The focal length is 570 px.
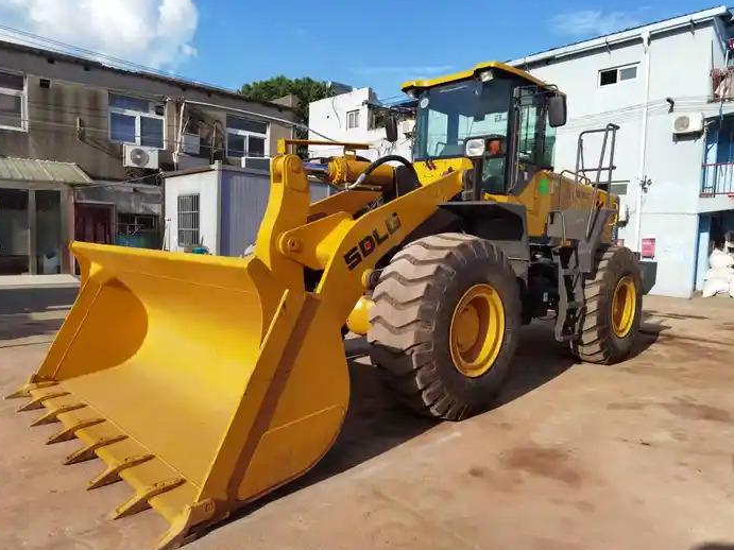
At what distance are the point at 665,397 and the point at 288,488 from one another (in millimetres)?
3650

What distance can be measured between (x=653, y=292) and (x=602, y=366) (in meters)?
10.7

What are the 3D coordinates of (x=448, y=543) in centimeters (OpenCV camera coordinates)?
(37, 123, 259)

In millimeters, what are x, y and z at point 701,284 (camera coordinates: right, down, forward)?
(9241, 249, 15602)

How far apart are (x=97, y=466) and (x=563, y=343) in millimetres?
4936

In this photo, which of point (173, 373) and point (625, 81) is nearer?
point (173, 373)

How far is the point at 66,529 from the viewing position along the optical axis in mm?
2651

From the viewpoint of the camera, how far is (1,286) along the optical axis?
12.8 metres

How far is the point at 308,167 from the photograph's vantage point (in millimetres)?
4557

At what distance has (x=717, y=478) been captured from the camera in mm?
3345

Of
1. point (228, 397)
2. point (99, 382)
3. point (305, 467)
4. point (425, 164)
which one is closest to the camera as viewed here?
point (305, 467)

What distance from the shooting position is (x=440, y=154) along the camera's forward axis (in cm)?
534

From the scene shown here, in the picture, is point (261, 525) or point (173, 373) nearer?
point (261, 525)

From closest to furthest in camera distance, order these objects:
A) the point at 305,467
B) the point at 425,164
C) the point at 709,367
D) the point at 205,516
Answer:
the point at 205,516
the point at 305,467
the point at 425,164
the point at 709,367

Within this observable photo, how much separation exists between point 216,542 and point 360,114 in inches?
1001

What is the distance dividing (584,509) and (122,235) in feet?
52.0

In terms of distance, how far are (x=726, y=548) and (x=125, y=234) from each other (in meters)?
16.5

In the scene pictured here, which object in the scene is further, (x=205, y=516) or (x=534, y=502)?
(x=534, y=502)

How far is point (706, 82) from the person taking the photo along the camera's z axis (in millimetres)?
14472

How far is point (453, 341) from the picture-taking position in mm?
3854

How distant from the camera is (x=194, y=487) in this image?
2.68 metres

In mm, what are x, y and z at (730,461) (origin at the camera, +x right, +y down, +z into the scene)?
(2322, 1191, 3601)

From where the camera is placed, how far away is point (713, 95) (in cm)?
1442
